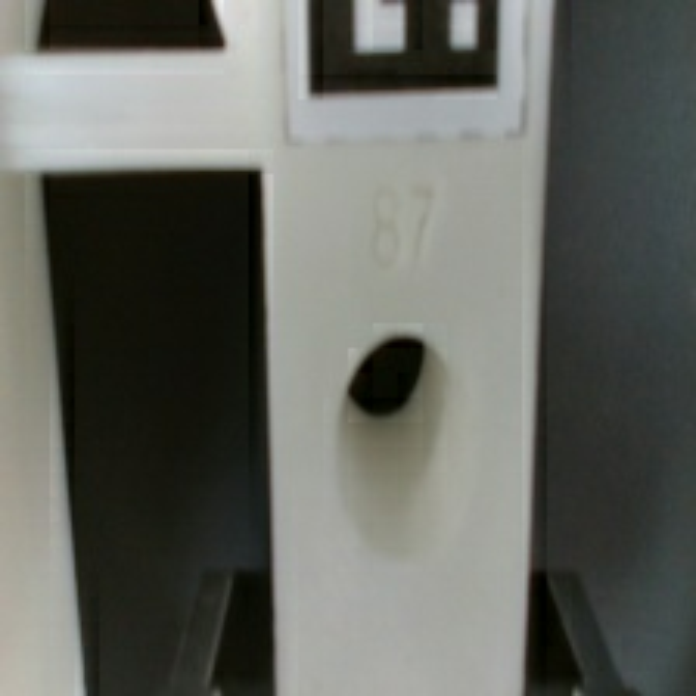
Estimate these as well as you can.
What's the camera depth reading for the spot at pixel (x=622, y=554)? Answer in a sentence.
Along the camera's viewing axis, the spot at pixel (x=622, y=554) is 0.093 metres out.

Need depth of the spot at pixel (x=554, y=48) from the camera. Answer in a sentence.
In this image, the depth of the spot at pixel (x=554, y=48) is roughly 0.080 metres.

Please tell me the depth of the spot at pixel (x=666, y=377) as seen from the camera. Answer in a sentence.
The spot at pixel (x=666, y=377) sits 0.089 metres from the camera.

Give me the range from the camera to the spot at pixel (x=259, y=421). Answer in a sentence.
By my estimate, the spot at pixel (x=259, y=421) is 0.087 metres from the camera.

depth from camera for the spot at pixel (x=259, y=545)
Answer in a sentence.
The estimated depth of the spot at pixel (x=259, y=545) from the camera is 0.090 metres.

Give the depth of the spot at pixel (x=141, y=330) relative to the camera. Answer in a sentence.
Looking through the camera, the spot at pixel (x=141, y=330) is about 0.084 metres away.

